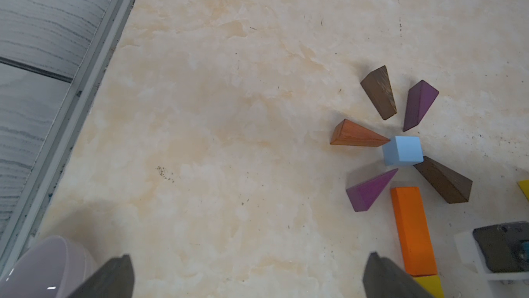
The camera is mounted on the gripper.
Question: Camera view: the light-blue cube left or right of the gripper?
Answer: right

